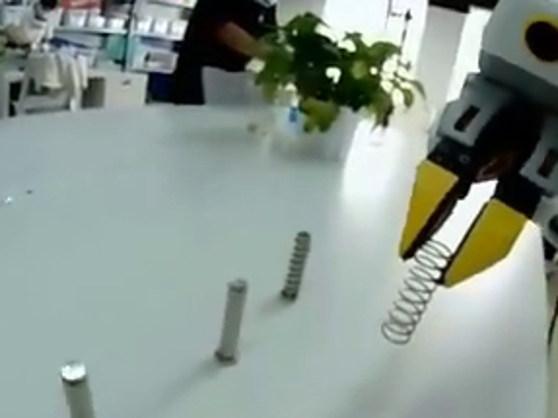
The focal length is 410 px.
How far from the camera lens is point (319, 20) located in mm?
905

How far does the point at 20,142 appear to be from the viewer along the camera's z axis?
68.0 cm

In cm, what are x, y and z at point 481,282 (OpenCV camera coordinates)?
(24.3, 8.2, 44.7)

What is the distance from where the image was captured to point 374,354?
0.283 metres

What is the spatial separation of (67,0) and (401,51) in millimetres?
4667

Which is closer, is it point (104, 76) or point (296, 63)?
point (296, 63)

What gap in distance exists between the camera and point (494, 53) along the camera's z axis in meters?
0.195

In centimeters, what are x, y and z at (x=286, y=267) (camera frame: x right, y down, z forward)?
(0.7, 5.5, 38.9)

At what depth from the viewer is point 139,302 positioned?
292mm

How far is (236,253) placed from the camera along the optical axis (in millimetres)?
397

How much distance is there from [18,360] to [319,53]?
0.831m

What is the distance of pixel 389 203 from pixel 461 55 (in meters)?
4.909

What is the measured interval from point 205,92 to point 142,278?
1.298 metres

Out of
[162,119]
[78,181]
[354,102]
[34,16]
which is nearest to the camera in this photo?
[78,181]

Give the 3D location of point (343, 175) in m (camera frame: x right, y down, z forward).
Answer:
(0.125, -0.066, 0.802)

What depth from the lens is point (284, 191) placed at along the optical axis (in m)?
0.621

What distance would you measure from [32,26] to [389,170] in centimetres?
374.0

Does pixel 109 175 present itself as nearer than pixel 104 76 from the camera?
Yes

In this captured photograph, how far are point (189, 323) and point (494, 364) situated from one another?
0.822 ft

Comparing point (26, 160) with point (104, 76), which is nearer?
point (26, 160)

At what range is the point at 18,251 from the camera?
1.055 ft

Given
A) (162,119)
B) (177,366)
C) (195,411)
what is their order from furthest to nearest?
1. (162,119)
2. (177,366)
3. (195,411)

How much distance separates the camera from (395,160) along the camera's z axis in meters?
1.129
